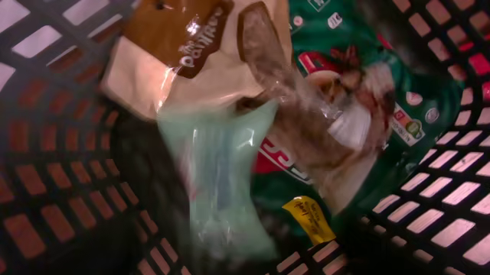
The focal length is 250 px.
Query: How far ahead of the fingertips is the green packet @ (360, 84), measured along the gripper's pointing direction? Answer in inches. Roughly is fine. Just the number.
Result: 5
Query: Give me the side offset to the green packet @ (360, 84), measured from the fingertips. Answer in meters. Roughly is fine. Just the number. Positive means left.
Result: -0.09
